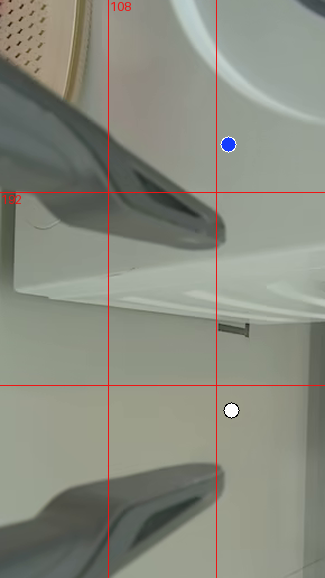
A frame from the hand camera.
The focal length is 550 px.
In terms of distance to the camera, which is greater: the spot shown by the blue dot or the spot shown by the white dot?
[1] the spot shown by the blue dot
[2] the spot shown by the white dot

2

